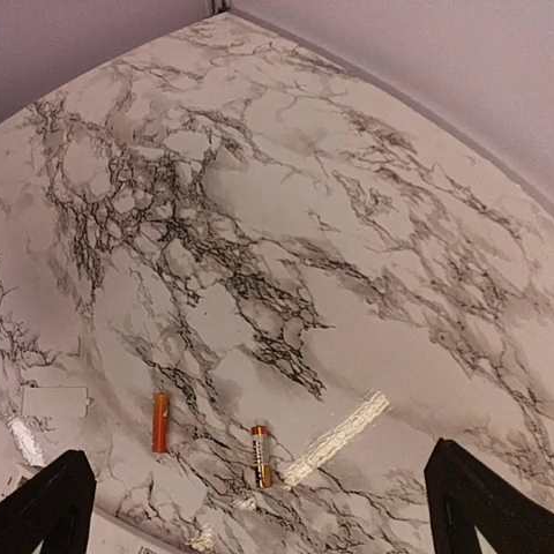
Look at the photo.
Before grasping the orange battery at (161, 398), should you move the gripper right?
No.
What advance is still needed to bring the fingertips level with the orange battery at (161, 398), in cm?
~14.4 centimeters.
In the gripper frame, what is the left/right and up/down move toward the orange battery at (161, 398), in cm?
Left: 6.8 centimeters and down: 11.5 centimeters.
